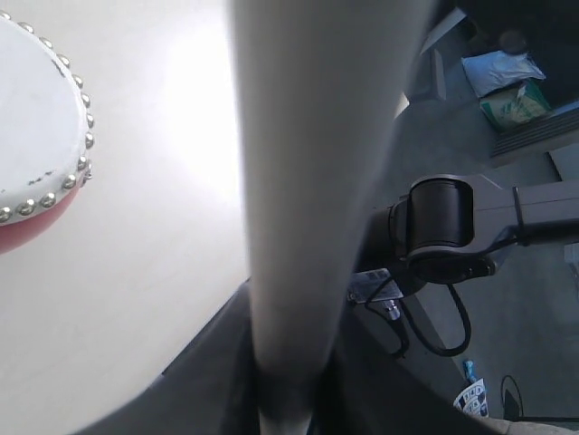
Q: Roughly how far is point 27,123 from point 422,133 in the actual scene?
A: 3030 mm
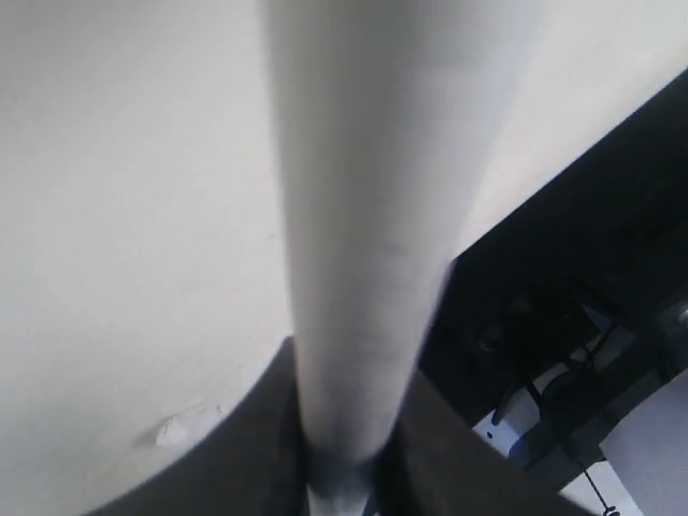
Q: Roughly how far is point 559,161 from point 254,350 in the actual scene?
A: 130 mm
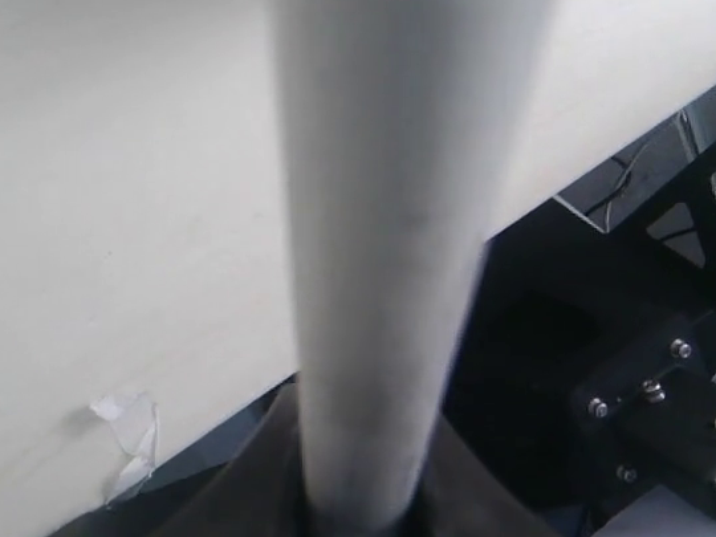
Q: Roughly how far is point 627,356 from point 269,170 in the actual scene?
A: 188 mm
